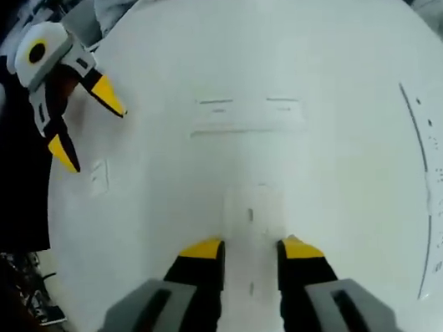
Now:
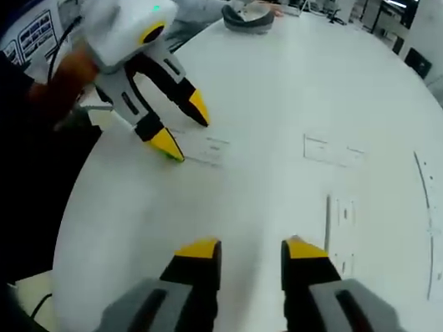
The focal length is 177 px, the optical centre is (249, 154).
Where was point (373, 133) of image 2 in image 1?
[324, 66]
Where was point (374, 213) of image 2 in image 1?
[320, 201]
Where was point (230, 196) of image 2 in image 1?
[123, 202]
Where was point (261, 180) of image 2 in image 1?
[145, 177]
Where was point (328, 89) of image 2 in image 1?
[255, 22]
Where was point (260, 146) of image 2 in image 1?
[146, 134]
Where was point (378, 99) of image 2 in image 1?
[338, 21]
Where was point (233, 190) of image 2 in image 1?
[124, 194]
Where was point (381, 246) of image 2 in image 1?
[333, 249]
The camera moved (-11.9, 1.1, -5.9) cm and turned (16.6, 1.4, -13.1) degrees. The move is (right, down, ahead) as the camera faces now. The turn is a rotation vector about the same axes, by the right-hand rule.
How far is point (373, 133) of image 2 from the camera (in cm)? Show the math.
Same point in image 1: (324, 66)
Lens distortion: too large to triangulate
Depth by eye ≈ 25.5 cm
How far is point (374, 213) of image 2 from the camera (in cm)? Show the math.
Same point in image 1: (320, 201)
Lens distortion: too large to triangulate
Depth by eye ≈ 17.5 cm
